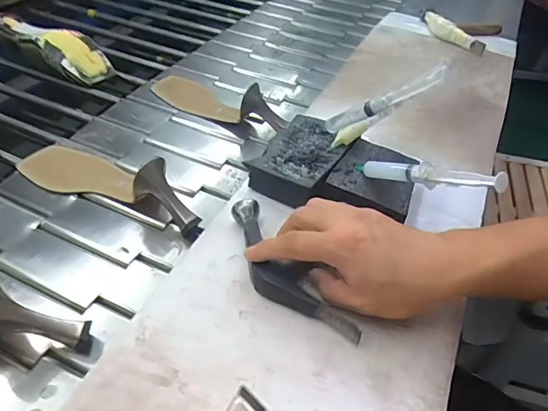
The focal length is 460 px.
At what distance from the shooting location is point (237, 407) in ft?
0.911

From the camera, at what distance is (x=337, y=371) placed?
357 millimetres

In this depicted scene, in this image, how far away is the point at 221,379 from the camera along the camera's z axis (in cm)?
34.8

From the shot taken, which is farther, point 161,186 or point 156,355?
point 161,186

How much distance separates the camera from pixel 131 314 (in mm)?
447

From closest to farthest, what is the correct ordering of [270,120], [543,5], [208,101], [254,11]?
[270,120]
[208,101]
[254,11]
[543,5]

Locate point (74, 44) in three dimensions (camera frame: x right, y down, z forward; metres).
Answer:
(-0.326, -0.263, 0.756)

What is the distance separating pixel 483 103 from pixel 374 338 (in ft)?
1.499

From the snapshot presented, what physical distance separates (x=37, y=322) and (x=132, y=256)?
0.127m

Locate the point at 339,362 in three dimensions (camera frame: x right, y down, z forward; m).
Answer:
(0.051, 0.123, 0.362)

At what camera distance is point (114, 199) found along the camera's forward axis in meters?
0.555

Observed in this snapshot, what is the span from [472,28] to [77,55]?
0.701 metres

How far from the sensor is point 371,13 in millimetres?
1100

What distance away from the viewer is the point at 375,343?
1.232ft

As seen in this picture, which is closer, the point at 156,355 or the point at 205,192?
the point at 156,355

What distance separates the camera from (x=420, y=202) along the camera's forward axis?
1.668 feet

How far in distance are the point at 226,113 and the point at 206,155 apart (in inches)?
3.85

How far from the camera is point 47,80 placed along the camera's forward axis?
31.33 inches

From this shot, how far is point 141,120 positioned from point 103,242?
9.67 inches

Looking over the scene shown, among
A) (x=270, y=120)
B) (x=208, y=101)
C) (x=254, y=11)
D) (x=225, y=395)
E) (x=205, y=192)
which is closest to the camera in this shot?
(x=225, y=395)

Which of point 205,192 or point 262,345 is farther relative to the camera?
point 205,192

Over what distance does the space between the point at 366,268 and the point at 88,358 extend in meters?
0.261

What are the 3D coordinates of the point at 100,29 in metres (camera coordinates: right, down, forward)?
(-0.356, -0.360, 0.947)
